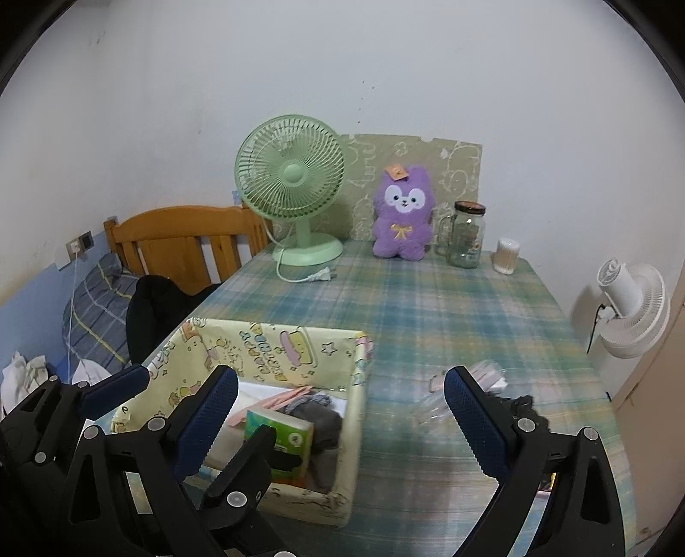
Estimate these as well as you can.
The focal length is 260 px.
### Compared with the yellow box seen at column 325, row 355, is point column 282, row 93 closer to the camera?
Nope.

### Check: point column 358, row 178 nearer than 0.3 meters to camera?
Nope.

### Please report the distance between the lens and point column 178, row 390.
Point column 178, row 390 sits about 22.4 centimeters away.

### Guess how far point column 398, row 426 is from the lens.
Roughly 25.1 centimeters.

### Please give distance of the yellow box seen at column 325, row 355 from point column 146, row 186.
Roughly 101.3 centimeters.

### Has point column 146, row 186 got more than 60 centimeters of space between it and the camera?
Yep.

